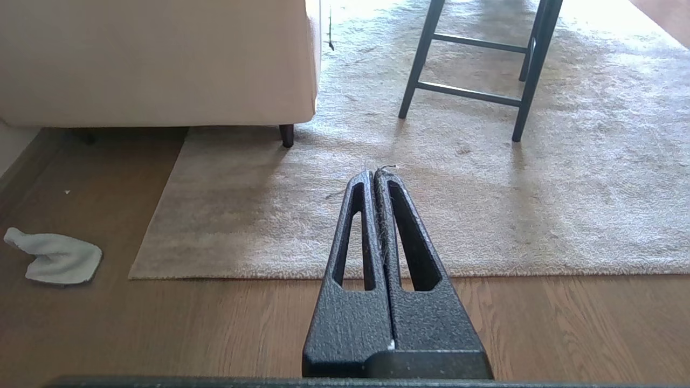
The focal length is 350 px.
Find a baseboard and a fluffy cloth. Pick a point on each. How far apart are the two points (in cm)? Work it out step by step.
Baseboard: pixel (18, 179), depth ≈ 96.3 cm
Fluffy cloth: pixel (68, 256), depth ≈ 81.7 cm
Offset in the image plane ≈ 31.9 cm
Depth offset = 96.3 - 81.7 = 14.6 cm
Straight-line distance = sqrt(offset in the image plane^2 + depth offset^2) = sqrt(31.9^2 + 14.6^2) = 35.1 cm
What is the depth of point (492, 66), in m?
1.361
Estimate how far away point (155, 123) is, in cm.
93.3
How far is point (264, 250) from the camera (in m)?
0.855
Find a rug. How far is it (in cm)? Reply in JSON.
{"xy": [564, 203], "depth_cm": 93.7}
